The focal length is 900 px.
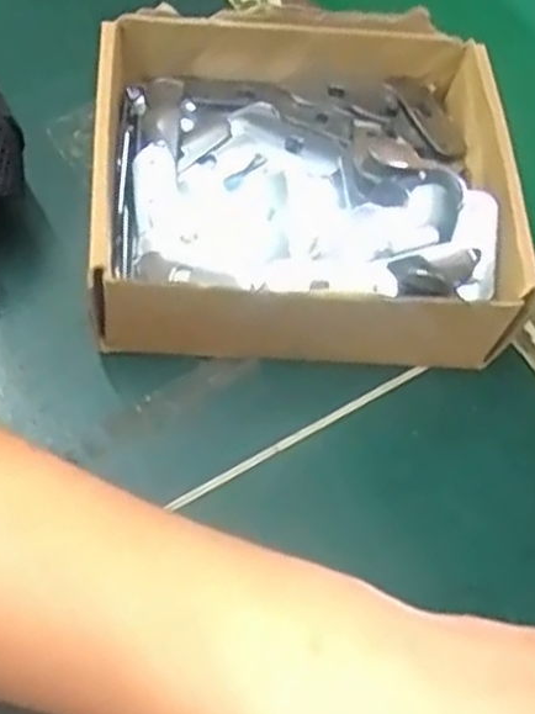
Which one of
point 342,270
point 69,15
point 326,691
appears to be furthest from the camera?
point 69,15

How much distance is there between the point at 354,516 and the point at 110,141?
17.6 centimetres

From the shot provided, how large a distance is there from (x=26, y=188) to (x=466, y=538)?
22.1cm

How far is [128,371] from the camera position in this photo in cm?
36.4

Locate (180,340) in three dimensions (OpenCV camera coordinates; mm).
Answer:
(-34, -7, 355)

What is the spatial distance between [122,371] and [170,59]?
0.488ft

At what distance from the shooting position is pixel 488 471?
0.369 metres

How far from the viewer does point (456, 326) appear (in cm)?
35.0

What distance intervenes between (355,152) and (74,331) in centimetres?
14.5

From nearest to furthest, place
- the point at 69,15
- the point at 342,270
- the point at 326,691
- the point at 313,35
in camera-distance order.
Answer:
the point at 326,691, the point at 342,270, the point at 313,35, the point at 69,15

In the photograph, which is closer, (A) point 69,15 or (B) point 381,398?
(B) point 381,398

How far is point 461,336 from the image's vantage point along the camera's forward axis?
1.168 ft

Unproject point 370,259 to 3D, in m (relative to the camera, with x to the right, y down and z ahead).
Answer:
(0.040, -0.039, 0.355)

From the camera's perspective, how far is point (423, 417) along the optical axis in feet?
1.230

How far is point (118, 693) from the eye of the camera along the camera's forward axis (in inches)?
8.13

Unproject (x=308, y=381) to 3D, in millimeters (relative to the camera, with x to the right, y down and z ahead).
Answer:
(17, 9, 372)

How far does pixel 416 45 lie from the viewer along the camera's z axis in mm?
398

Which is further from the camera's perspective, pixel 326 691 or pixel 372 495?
pixel 372 495

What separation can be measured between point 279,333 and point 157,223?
0.069m

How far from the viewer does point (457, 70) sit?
1.341ft

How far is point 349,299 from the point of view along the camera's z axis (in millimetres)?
336

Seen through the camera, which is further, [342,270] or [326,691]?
[342,270]
